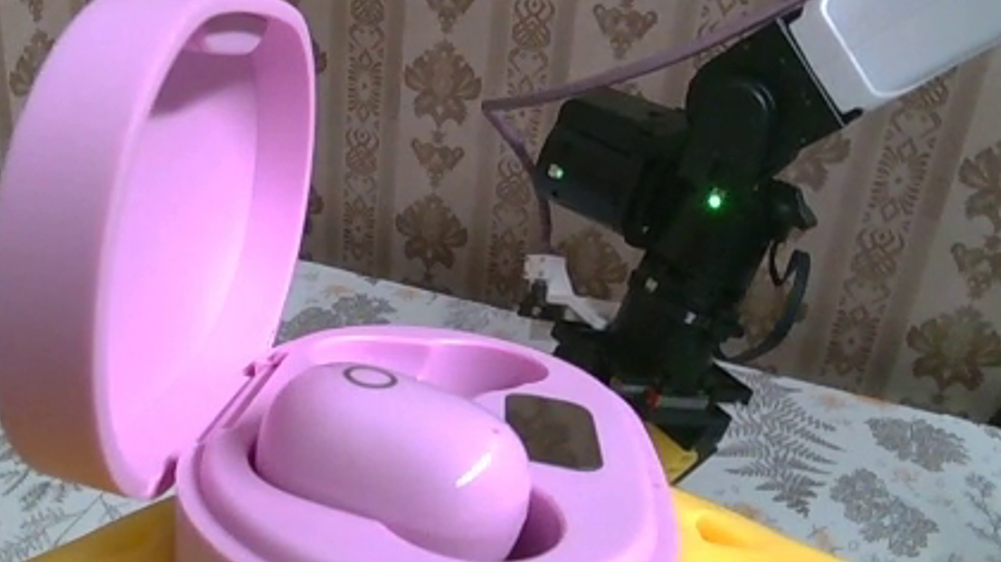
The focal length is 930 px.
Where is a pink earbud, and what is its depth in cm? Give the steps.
Position in the image: (377, 444)
Endpoints: (271, 402), (527, 506)
Size in pixels = sqrt((527 - 271)**2 + (506 - 402)**2) = 276 px
Physical size ~ 2.3 cm
Depth = focal length * physical size / size in pixels = 930 * 2.3 / 276 = 7.8 cm
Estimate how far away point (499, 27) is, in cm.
73.9
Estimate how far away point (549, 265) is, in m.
0.57
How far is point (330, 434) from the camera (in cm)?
7.7
